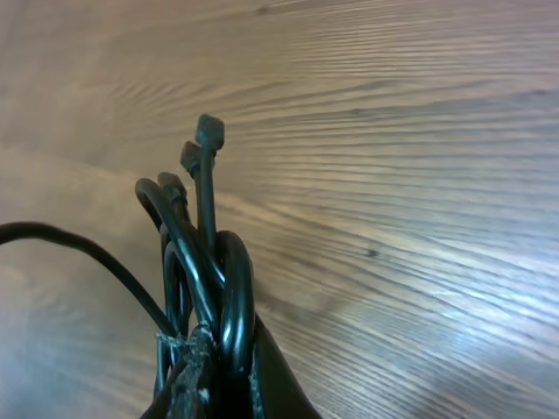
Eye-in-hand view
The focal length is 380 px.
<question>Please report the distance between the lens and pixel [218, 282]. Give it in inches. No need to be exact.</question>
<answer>Approximately 4 in.</answer>
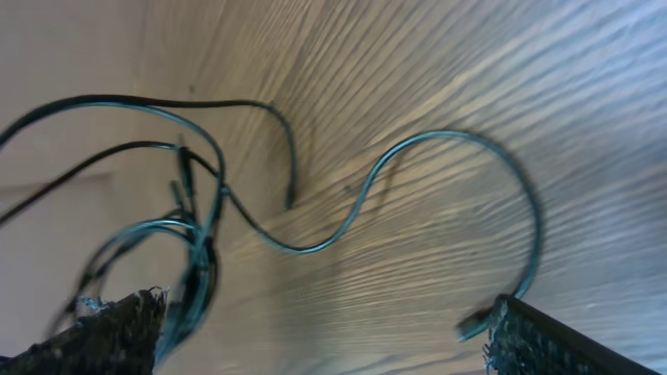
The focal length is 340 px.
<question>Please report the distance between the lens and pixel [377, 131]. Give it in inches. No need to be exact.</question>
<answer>Approximately 10 in.</answer>
